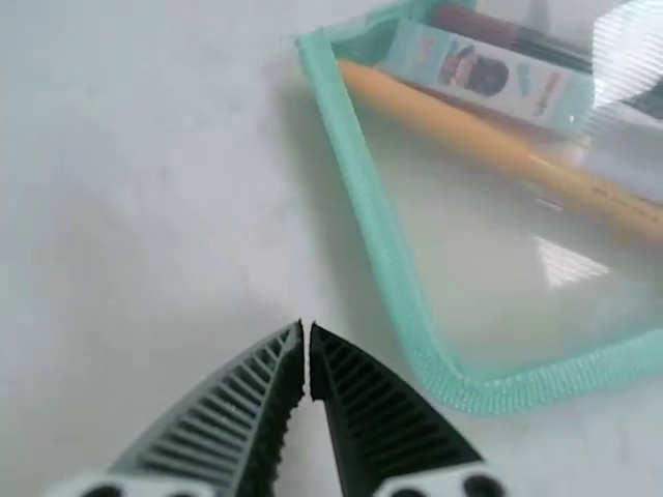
The box seen at <477, 72> appears at a camera distance of 6.5 inches.
The straight-line distance between the box seen at <477, 72> and the pencil seen at <497, 155> is 1.3 inches.
From the lens, the pencil seen at <497, 155> is about 6.1 inches away.
